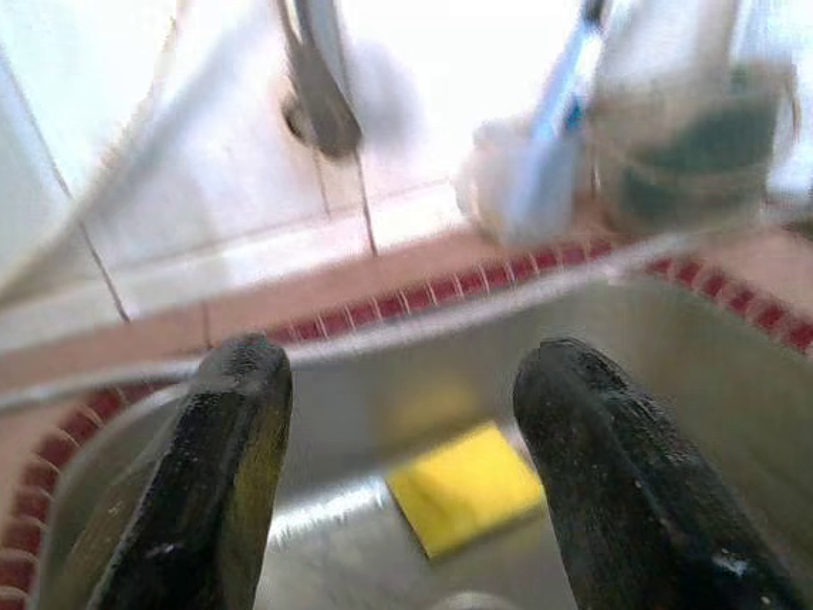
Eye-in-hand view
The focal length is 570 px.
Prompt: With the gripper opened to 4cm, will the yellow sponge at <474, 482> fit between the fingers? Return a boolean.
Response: False

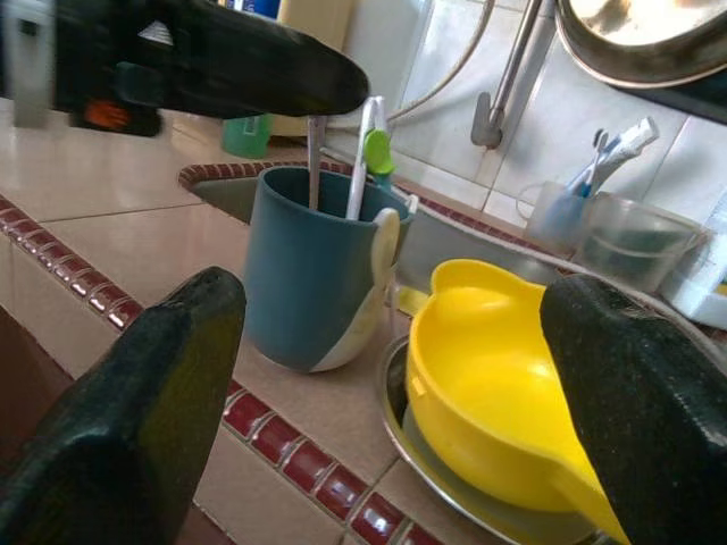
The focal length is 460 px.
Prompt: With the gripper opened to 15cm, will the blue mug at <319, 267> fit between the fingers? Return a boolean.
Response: True

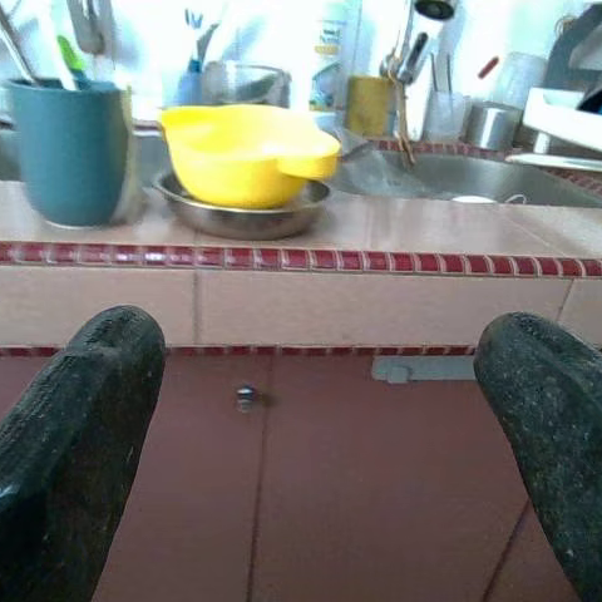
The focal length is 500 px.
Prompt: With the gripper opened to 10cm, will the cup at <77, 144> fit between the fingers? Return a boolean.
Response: True

